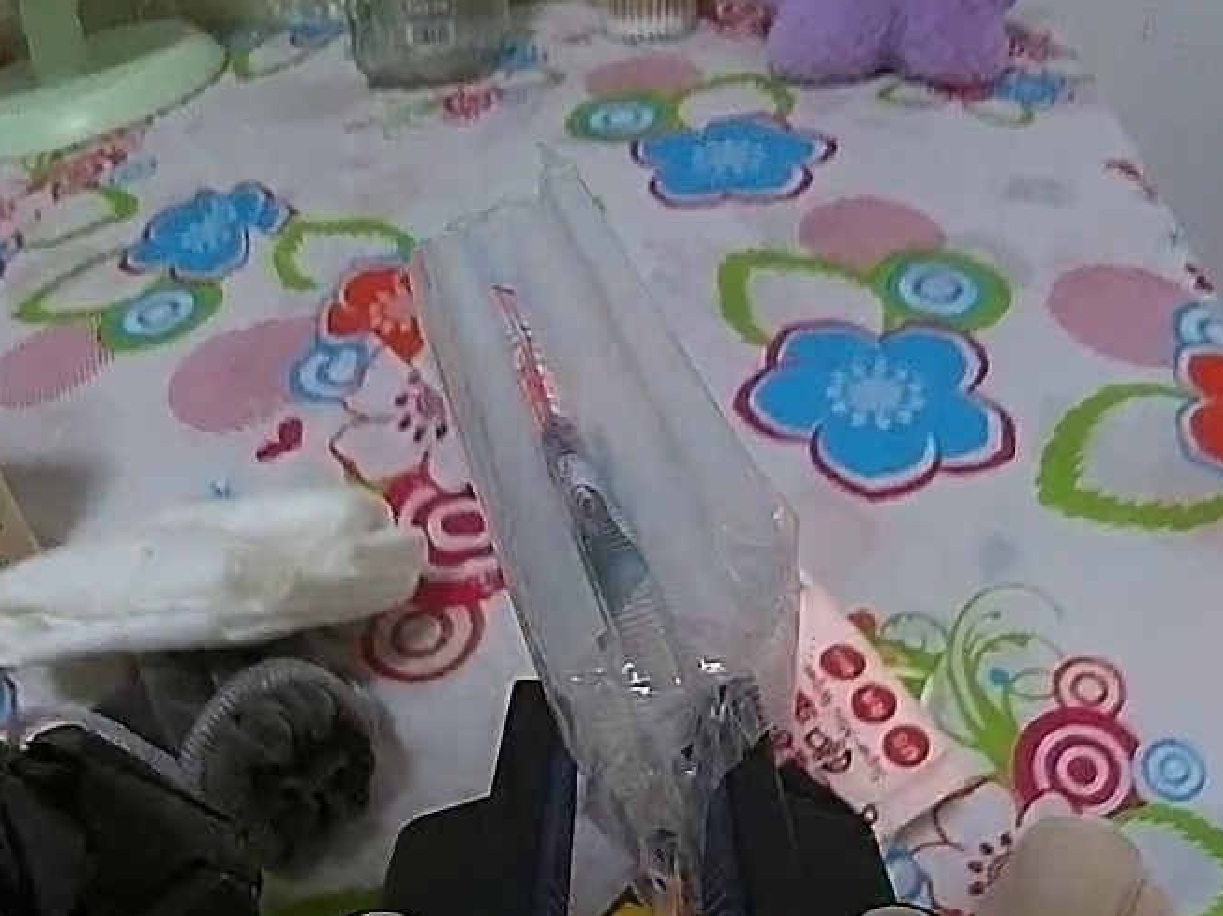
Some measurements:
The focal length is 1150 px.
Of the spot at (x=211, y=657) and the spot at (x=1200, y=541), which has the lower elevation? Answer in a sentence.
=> Of the spot at (x=211, y=657) and the spot at (x=1200, y=541), the spot at (x=1200, y=541) is lower.
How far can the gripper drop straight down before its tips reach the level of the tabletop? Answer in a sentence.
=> The tool tip's height over the tabletop is 92mm.
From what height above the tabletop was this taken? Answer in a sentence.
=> The lens's height over the tabletop is 199mm.
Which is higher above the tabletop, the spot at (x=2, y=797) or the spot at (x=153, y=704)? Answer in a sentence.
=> The one that's higher is the spot at (x=2, y=797).
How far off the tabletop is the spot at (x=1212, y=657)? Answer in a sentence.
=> Measured up from the tabletop, the spot at (x=1212, y=657) is at 0mm.
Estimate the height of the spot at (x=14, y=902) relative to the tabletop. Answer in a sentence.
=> Measured up from the tabletop, the spot at (x=14, y=902) is at 93mm.
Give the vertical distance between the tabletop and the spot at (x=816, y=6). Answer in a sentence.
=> Relative to the tabletop, the height of the spot at (x=816, y=6) is 38mm.
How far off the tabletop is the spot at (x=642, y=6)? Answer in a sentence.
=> Measured up from the tabletop, the spot at (x=642, y=6) is at 17mm.
